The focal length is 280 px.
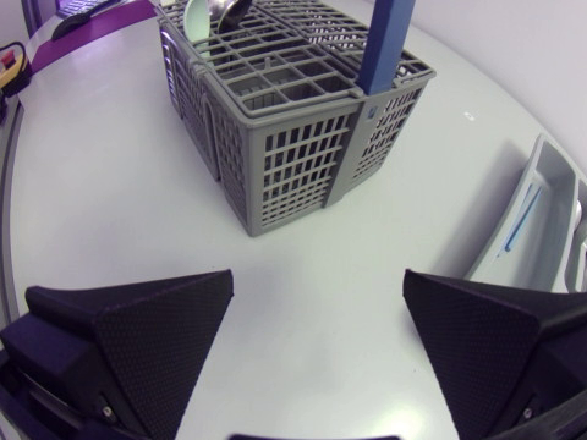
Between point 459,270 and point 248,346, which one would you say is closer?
point 248,346

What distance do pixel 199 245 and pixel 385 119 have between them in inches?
6.39

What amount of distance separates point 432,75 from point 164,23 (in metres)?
0.210

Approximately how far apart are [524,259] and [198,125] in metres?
0.347

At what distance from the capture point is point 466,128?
0.326m

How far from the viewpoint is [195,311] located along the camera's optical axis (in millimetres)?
75

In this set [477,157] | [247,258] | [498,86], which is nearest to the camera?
[247,258]

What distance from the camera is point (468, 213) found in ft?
0.817

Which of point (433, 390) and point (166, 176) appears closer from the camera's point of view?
point (433, 390)

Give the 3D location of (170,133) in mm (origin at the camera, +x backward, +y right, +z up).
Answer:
(-260, -130, 87)

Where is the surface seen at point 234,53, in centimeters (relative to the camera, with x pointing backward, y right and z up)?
(-13.7, -3.6, 9.5)

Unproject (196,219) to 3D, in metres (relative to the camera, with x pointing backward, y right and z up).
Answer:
(-0.216, -0.079, 0.000)

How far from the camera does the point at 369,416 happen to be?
0.153 m

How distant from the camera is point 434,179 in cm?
26.6

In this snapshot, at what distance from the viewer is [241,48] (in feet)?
0.460

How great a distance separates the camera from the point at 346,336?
18.2 cm

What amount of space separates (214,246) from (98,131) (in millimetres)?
212

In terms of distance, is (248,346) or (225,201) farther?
(225,201)

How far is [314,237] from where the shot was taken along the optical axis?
0.219 metres

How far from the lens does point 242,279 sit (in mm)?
197

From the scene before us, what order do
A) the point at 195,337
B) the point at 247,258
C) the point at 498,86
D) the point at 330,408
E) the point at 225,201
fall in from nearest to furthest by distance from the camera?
1. the point at 195,337
2. the point at 330,408
3. the point at 247,258
4. the point at 225,201
5. the point at 498,86

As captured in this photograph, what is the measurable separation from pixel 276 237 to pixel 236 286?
0.163 ft

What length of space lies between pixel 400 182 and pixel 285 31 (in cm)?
17.7
